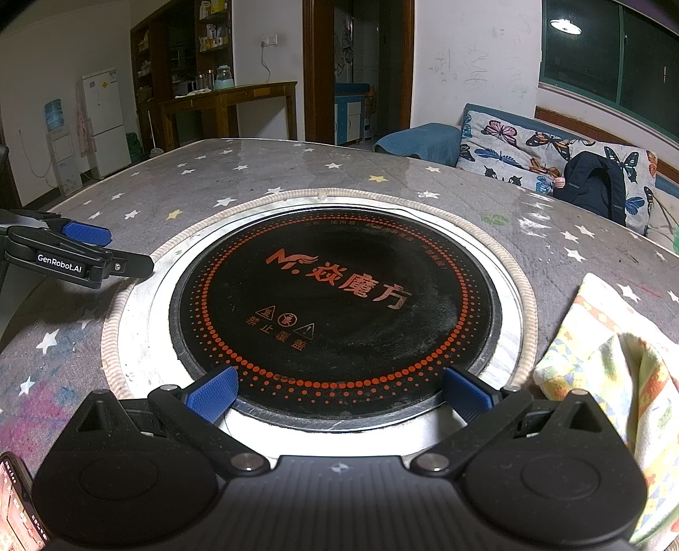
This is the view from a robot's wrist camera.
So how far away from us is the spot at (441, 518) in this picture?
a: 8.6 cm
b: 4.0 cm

b

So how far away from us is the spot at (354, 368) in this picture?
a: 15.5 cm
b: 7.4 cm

a

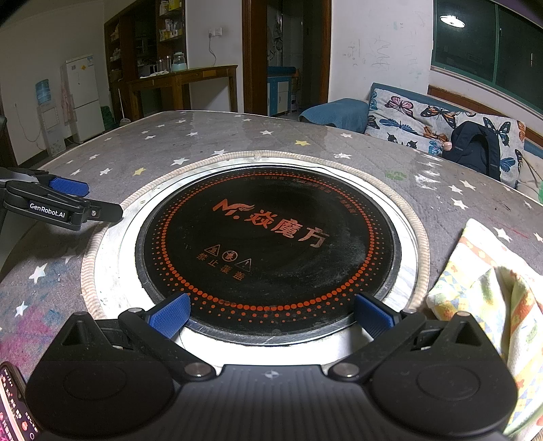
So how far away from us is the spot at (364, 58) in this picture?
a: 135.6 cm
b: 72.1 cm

a

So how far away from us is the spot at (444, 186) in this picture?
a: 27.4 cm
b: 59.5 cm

a

